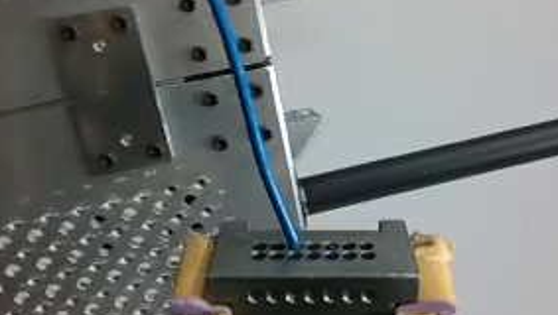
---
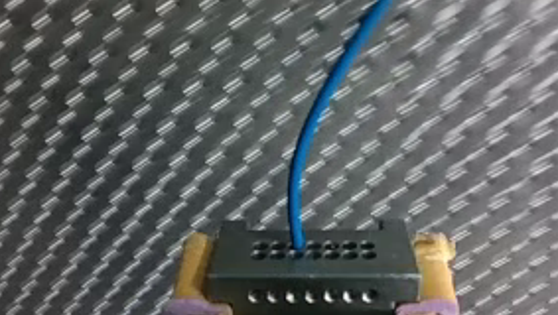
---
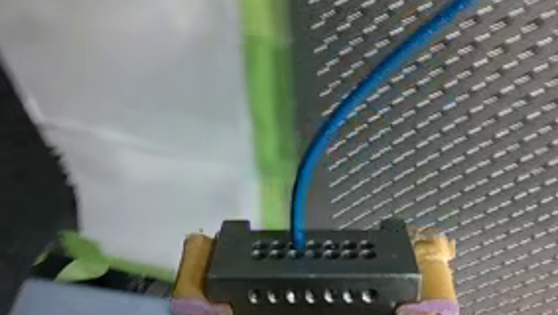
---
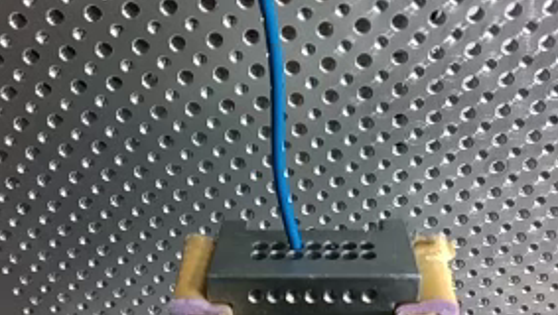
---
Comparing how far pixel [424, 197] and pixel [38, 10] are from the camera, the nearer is pixel [38, 10].
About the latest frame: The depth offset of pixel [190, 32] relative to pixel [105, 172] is -5.3 cm.
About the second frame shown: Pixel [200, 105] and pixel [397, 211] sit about 11.6 cm from each other.
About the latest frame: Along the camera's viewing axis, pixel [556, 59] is 32.9 cm out.
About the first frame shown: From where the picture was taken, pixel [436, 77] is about 44.8 cm away.
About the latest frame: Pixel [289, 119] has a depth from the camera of 34.8 cm.
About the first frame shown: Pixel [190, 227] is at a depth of 40.8 cm.
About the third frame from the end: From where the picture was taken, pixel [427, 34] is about 26.0 cm away.
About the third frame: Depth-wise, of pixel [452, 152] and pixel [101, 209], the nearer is pixel [452, 152].
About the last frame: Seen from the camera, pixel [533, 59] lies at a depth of 32.7 cm.
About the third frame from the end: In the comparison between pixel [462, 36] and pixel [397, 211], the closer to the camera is pixel [462, 36].
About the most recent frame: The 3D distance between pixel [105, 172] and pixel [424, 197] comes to 20.2 cm.
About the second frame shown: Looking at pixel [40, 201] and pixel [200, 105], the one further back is pixel [40, 201].
